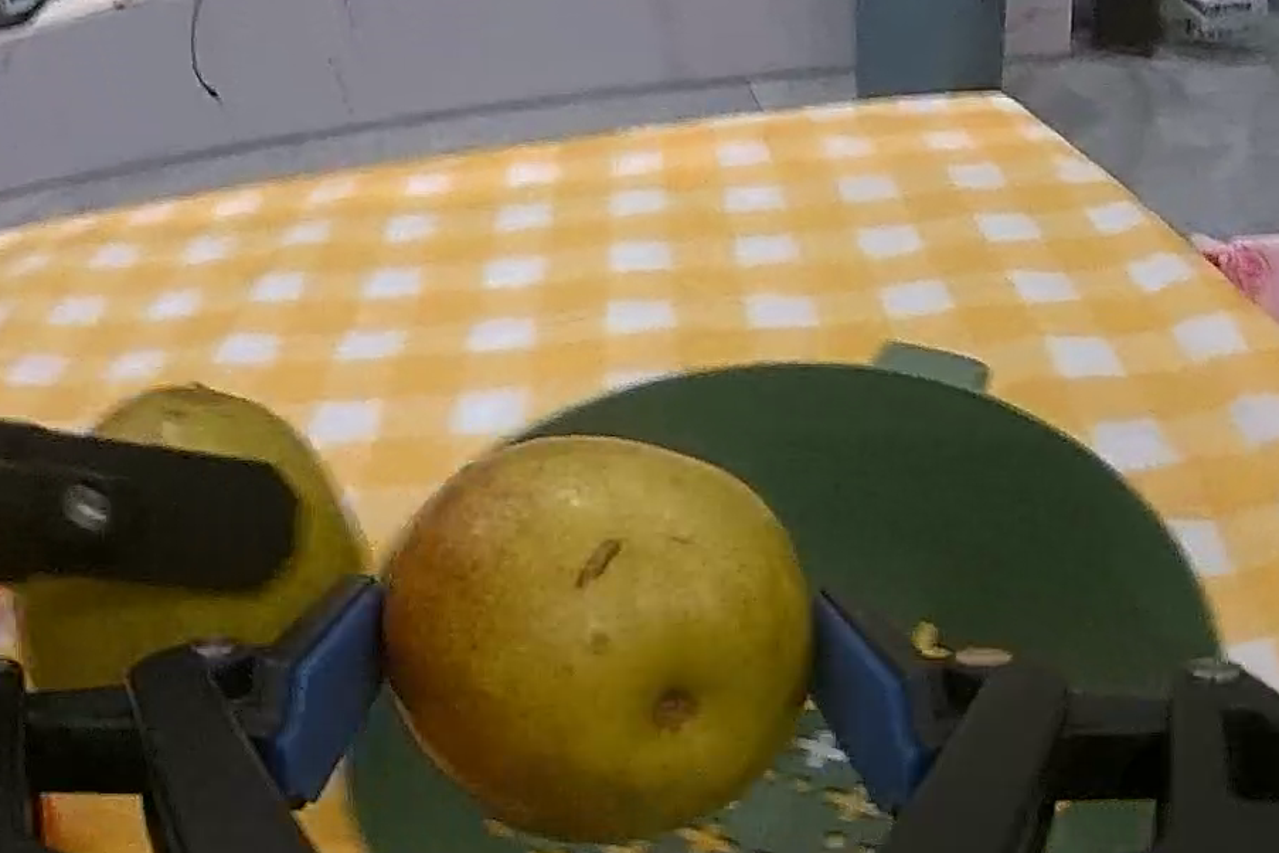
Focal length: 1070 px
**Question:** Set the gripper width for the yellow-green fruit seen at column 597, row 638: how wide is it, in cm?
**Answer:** Approx. 5.1 centimetres

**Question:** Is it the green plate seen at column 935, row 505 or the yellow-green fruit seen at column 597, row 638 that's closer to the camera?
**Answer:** The yellow-green fruit

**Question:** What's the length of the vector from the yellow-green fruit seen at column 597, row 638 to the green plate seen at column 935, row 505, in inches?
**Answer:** Approx. 7.9 inches

